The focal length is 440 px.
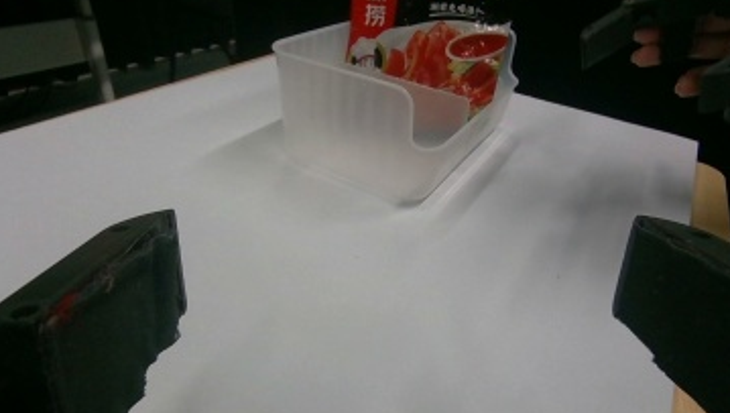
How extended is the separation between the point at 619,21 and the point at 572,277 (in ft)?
0.547

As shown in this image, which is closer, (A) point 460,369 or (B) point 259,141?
(A) point 460,369

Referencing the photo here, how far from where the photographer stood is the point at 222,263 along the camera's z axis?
0.267 m

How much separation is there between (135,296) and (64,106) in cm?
220.8

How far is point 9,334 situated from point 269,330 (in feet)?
0.594

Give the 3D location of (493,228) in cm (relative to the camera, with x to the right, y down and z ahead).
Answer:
(9.3, 1.6, 32.2)

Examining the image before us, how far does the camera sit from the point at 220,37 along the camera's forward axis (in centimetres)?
263.9

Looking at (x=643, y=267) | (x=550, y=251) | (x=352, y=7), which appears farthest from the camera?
(x=352, y=7)

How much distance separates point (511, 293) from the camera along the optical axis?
26.9 centimetres

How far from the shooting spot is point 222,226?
0.295m

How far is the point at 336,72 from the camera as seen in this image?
0.295 meters

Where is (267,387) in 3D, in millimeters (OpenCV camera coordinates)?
(-45, 84, 202)

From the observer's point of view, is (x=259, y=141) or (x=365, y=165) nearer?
(x=365, y=165)

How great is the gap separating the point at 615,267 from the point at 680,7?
16.8cm

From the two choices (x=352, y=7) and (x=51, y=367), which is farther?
(x=352, y=7)

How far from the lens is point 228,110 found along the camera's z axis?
449 millimetres

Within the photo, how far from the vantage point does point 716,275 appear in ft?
0.224

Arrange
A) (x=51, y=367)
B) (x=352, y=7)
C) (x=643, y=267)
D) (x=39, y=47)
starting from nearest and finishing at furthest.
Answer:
(x=51, y=367), (x=643, y=267), (x=352, y=7), (x=39, y=47)

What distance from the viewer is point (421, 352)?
0.744ft

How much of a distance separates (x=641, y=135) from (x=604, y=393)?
37.8cm

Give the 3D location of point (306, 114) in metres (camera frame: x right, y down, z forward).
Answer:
(-0.044, -0.068, 0.331)

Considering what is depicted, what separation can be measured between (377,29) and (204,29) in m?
2.525

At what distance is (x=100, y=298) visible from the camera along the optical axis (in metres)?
0.066
